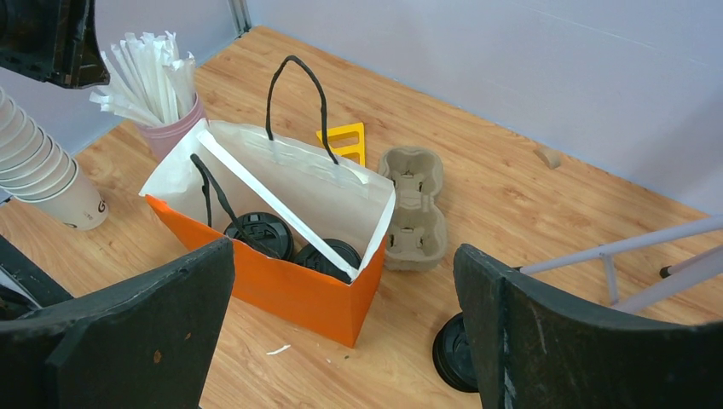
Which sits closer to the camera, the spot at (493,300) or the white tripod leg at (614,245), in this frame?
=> Pretty sure it's the spot at (493,300).
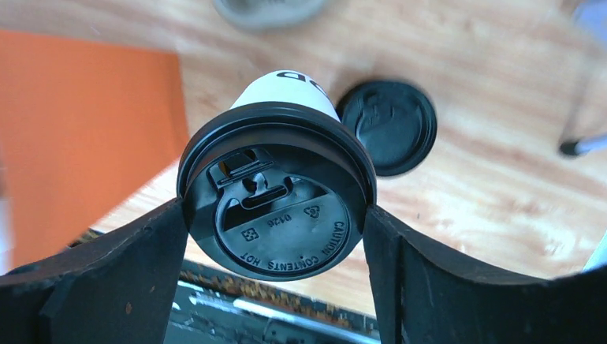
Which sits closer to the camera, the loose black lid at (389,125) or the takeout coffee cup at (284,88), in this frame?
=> Pretty sure it's the takeout coffee cup.
